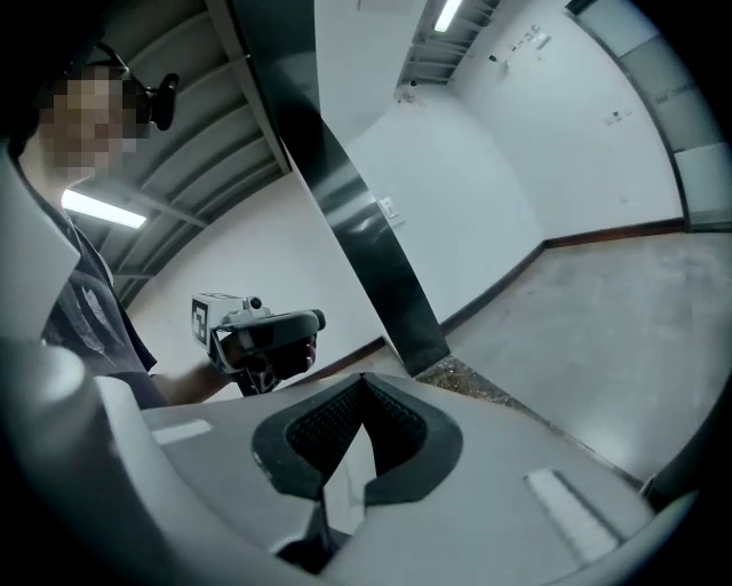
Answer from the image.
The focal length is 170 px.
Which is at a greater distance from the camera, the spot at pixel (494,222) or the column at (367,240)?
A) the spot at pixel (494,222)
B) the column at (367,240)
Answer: A) the spot at pixel (494,222)
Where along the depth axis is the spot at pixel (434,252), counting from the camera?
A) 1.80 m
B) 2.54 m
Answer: A) 1.80 m
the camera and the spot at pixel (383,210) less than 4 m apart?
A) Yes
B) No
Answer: A) Yes
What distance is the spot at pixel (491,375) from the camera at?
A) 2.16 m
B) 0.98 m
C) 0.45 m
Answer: B) 0.98 m
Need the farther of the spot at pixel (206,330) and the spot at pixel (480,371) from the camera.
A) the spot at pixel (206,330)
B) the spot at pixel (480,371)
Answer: B) the spot at pixel (480,371)
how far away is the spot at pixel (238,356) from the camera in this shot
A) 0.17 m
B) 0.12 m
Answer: A) 0.17 m
